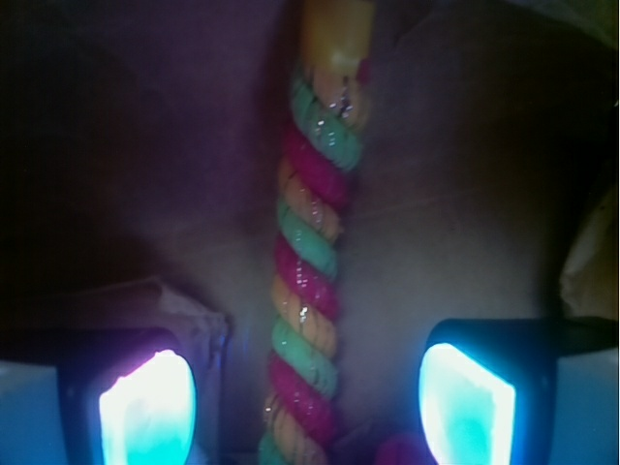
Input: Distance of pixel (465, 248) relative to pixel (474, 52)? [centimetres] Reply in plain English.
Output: approx 5.7 cm
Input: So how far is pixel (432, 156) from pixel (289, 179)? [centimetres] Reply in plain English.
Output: About 5.3 cm apart.
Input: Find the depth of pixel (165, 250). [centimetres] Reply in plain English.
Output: Close to 9.5 cm.
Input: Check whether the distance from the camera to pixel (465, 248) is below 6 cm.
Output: no
